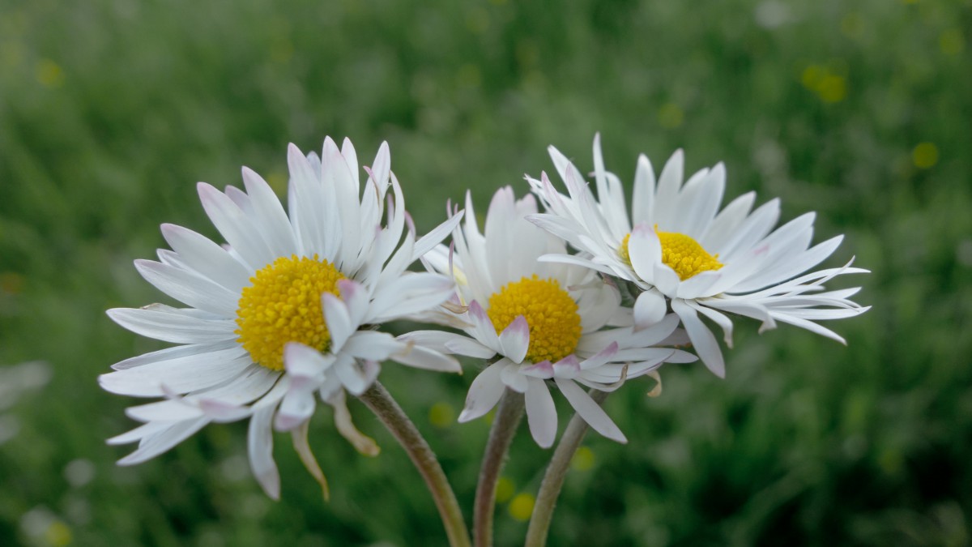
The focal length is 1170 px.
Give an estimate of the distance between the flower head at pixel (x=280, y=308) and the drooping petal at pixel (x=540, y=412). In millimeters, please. 18 millimeters
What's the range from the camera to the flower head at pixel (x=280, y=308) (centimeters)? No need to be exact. 7 centimeters
